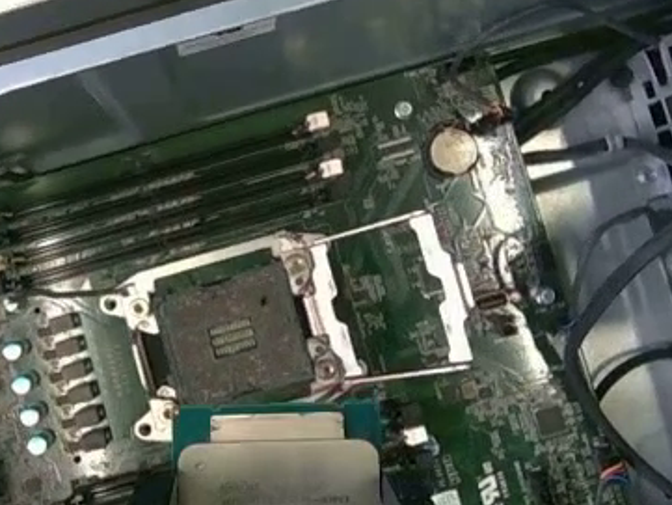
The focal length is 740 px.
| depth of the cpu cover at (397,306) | 32.7 centimetres |
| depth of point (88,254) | 31.1 centimetres |
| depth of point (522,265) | 33.4 centimetres |
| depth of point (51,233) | 30.8 centimetres |
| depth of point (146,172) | 31.4 centimetres |
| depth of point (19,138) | 26.4 centimetres |
